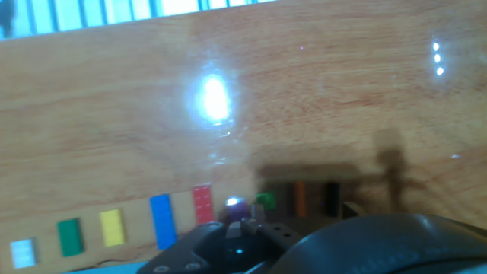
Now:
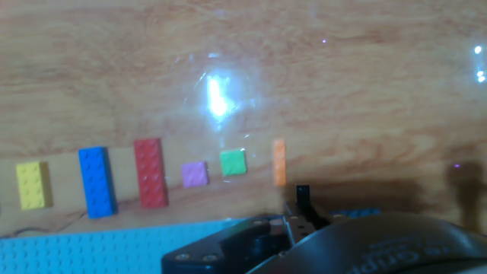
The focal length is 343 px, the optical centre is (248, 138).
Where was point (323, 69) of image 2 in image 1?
[329, 126]
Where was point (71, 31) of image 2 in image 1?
[136, 105]
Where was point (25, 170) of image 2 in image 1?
[108, 216]
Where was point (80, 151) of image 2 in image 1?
[151, 198]
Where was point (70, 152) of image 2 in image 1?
[140, 199]
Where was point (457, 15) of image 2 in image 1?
[424, 83]
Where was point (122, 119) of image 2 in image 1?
[180, 171]
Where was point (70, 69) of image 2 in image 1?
[137, 134]
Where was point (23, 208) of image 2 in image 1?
[106, 245]
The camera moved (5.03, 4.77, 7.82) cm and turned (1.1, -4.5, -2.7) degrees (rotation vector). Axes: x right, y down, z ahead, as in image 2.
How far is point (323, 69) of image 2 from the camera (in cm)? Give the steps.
In image 1: (329, 126)
Lens distortion: small
Corrected for the turn = (329, 126) rotated by (-1.1, 4.5, 2.7) degrees = (358, 137)
Disparity in y = 137 - 69 = 68 px
Pixels from centre = 137 - 138 = -1 px
Depth = (focal length · move down - pixels from centre · move ahead) / disparity = (343 · 4.77 - (-1) · 7.82) / 68 = (1636.11 - (-7.82)) / 68 = 1643.93 / 68 = 24.2 cm
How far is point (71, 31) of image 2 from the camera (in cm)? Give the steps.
In image 1: (136, 105)
Lens distortion: small
Corrected for the turn = (136, 105) rotated by (-1.1, 4.5, 2.7) degrees = (167, 108)
Disparity in x = 167 - 71 = 96 px
Pixels from centre = 167 - 248 = -81 px
Depth = (focal length · move right - pixels from centre · move ahead) / disparity = (343 · 5.03 - (-81) · 7.82) / 96 = (1725.29 - (-633.42)) / 96 = 2358.71 / 96 = 24.6 cm
